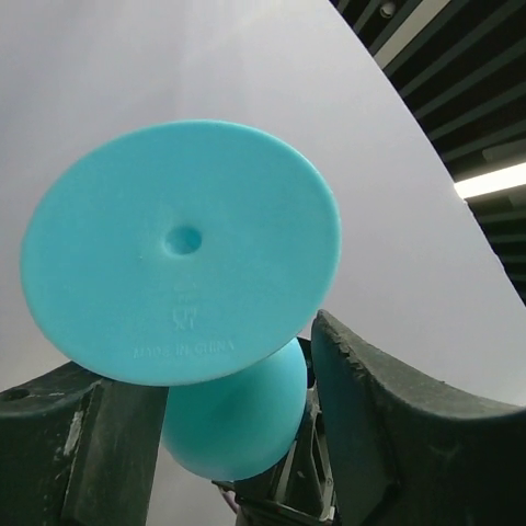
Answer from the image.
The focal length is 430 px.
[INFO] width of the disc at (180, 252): 7.1 centimetres.
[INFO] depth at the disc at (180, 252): 9.8 centimetres.
